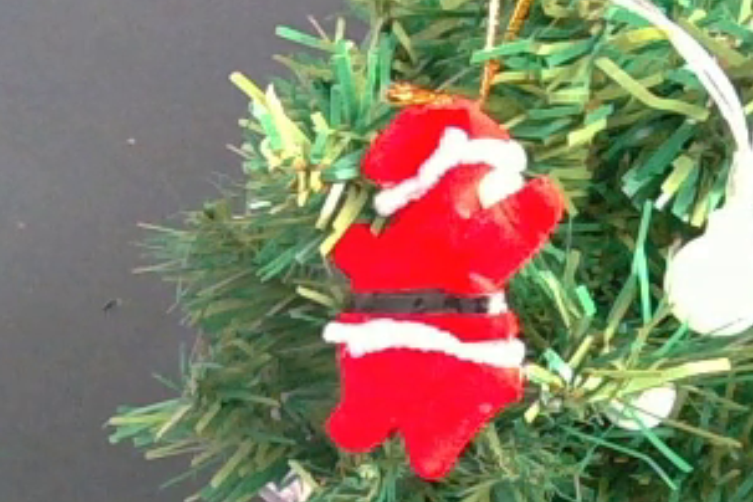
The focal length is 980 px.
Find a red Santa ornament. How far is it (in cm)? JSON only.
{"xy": [428, 329], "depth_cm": 14.6}
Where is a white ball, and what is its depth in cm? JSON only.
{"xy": [721, 272], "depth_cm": 14.1}
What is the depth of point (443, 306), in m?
0.145
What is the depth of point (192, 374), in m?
0.218
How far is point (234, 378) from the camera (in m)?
0.222
